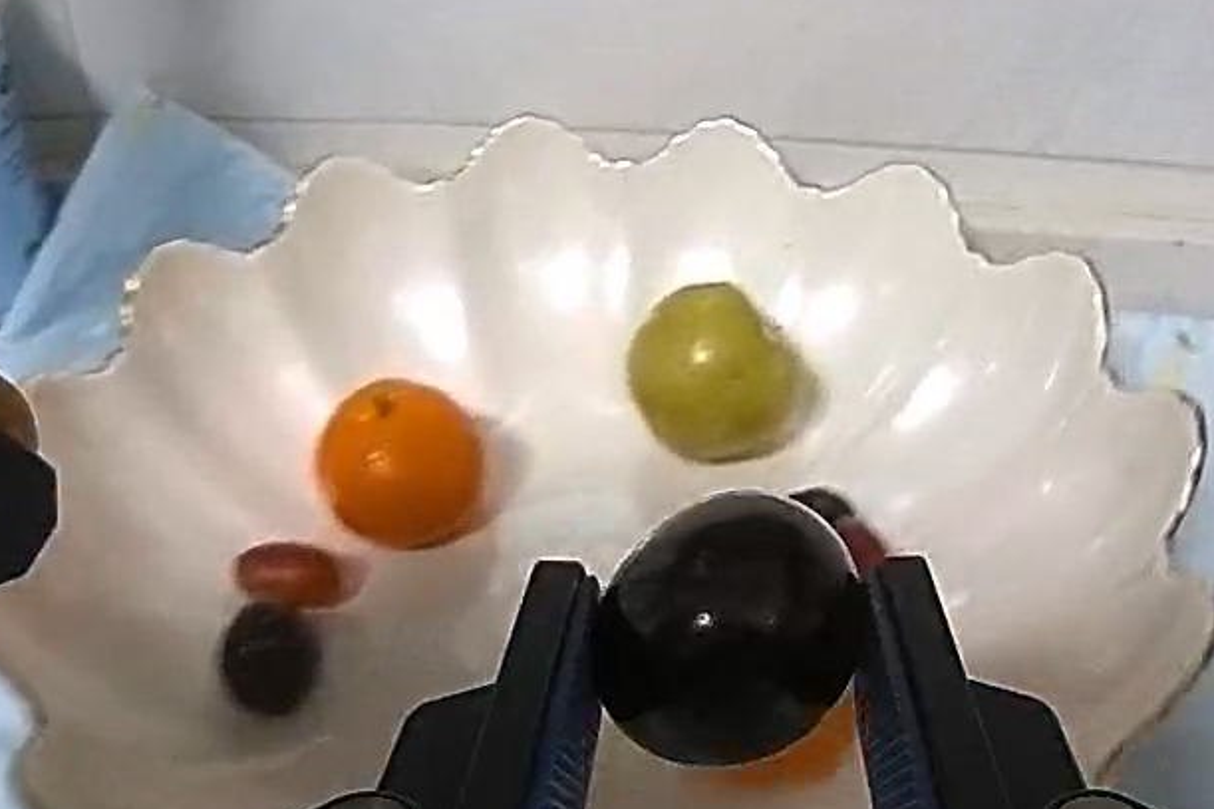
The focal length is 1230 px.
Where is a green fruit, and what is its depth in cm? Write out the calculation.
Location: (706, 368)
Opposite edges: (648, 313), (782, 447)
Apparent span = sqrt((782 - 648)**2 + (447 - 313)**2) = 190 px
Real span ~ 5.2 cm
Depth = focal length * real span / apparent span = 1230 * 5.2 / 190 = 33.7 cm
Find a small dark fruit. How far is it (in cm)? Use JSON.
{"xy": [269, 656], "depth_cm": 26.2}
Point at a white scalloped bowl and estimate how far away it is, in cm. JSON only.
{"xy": [1030, 328], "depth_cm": 32.1}
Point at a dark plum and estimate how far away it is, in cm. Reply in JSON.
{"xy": [732, 637], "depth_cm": 10.8}
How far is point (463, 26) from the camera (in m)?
0.39
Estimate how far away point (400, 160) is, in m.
0.41
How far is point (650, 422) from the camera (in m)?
0.34
